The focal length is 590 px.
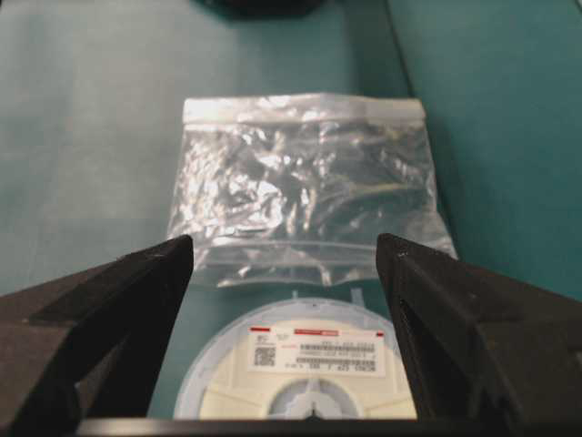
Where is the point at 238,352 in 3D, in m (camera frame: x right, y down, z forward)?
(-0.034, 0.086, 0.404)

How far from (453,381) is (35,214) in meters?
0.44

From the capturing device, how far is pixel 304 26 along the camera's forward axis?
25.18 inches

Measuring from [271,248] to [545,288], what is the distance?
207 mm

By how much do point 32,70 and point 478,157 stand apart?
0.45 m

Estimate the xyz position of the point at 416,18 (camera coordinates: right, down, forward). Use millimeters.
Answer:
(141, -228, 649)

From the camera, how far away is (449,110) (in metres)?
0.56

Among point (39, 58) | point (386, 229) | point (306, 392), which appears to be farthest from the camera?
point (39, 58)

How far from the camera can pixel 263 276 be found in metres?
0.45

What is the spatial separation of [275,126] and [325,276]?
0.16 meters

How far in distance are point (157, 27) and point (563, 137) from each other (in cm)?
42.7

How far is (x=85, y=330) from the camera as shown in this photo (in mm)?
97

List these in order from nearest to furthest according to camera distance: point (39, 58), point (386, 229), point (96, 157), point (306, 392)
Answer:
point (306, 392) < point (386, 229) < point (96, 157) < point (39, 58)

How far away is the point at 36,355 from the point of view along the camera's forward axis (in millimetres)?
83

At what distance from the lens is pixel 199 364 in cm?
39.8

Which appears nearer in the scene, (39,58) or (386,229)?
(386,229)

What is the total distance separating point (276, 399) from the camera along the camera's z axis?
385mm

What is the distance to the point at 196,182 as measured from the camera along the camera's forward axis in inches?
19.75

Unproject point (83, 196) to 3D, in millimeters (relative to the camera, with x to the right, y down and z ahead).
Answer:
(-172, -25, 495)

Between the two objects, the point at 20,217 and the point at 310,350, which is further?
the point at 20,217

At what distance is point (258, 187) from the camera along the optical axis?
1.626 feet

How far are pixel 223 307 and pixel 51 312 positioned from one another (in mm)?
339

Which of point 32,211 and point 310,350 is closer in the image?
point 310,350
